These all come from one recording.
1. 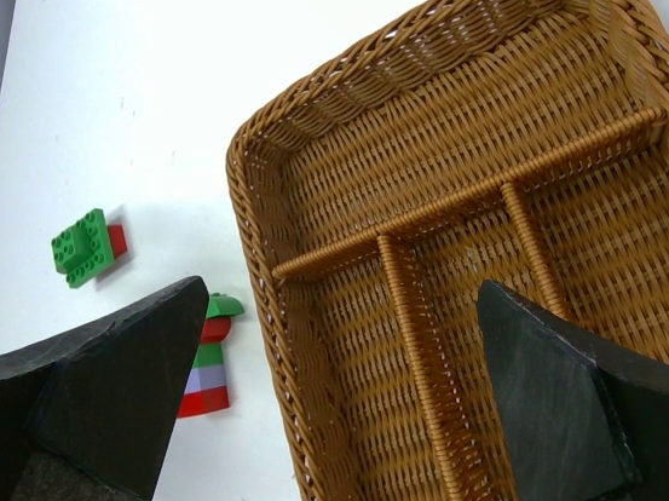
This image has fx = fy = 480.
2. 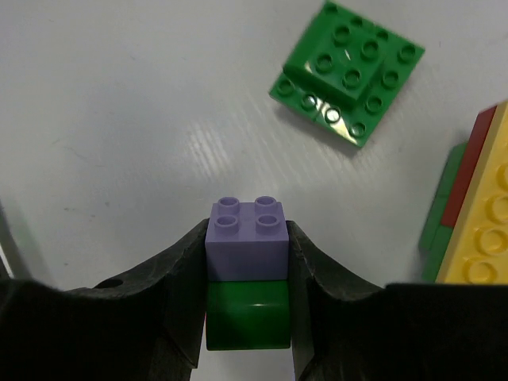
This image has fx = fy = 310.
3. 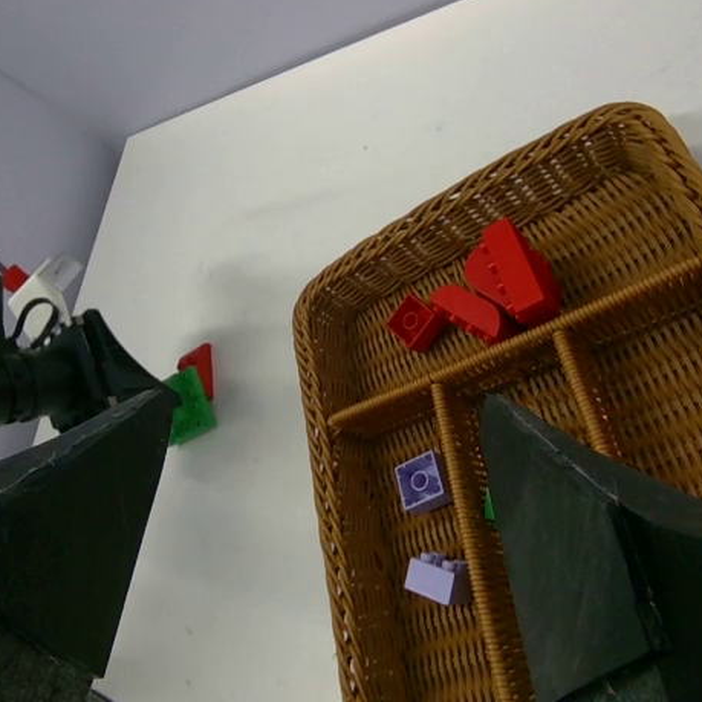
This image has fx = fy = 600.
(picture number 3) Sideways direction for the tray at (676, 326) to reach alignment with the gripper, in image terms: left.
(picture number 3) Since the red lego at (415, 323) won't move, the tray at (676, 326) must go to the left in the image to meet it.
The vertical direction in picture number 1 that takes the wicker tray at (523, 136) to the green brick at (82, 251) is down.
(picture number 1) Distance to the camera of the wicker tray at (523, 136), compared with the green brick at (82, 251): closer.
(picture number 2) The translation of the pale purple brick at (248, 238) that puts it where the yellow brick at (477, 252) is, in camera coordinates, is 4.2 inches to the right, 0.4 inches down and 1.0 inches forward.
